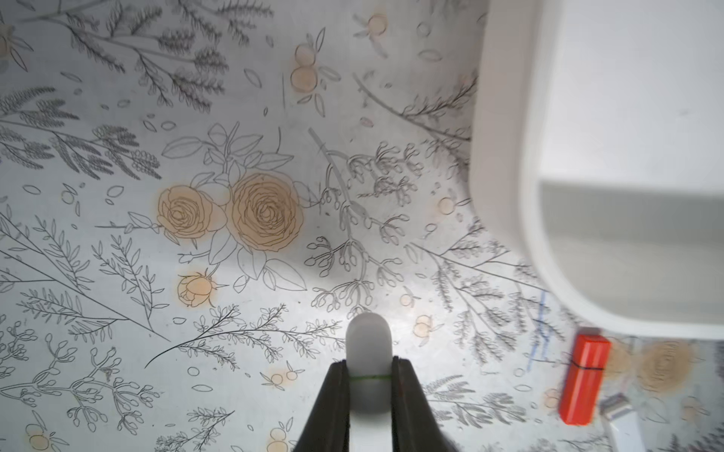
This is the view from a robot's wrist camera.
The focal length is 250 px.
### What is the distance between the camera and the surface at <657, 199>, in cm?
Looking through the camera, the surface at <657, 199> is about 13.6 cm away.

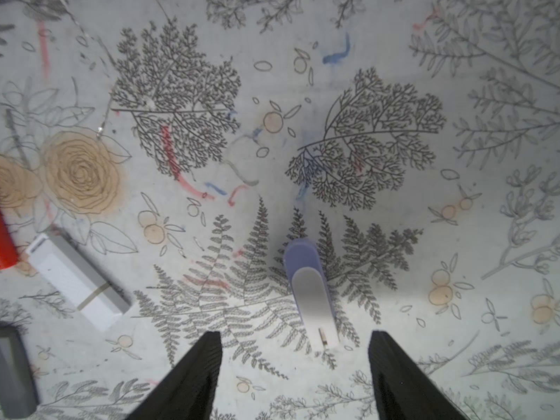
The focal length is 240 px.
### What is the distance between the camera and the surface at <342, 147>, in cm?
Looking through the camera, the surface at <342, 147> is about 11.1 cm away.

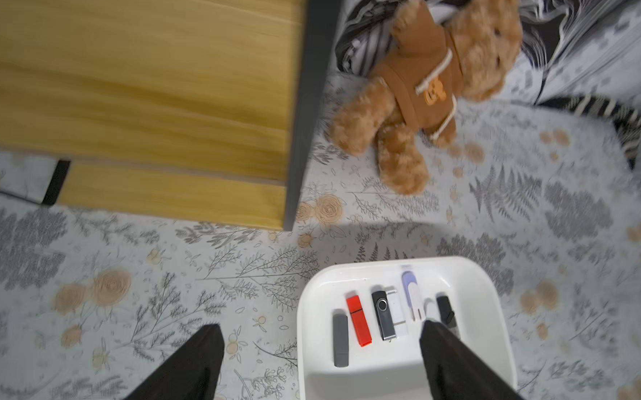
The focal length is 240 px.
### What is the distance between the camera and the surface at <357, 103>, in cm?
Looking through the camera, the surface at <357, 103> is about 32.0 cm away.

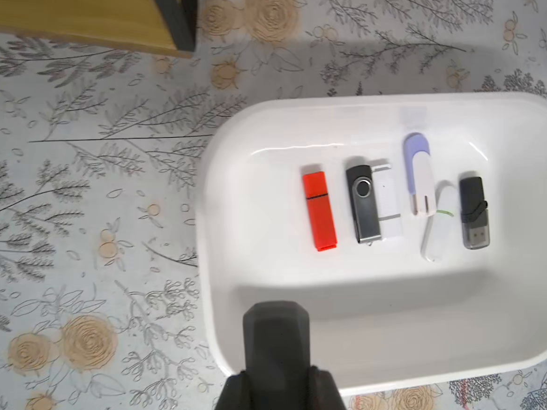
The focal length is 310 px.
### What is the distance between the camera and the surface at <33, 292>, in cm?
Looking through the camera, the surface at <33, 292> is about 22.3 cm away.

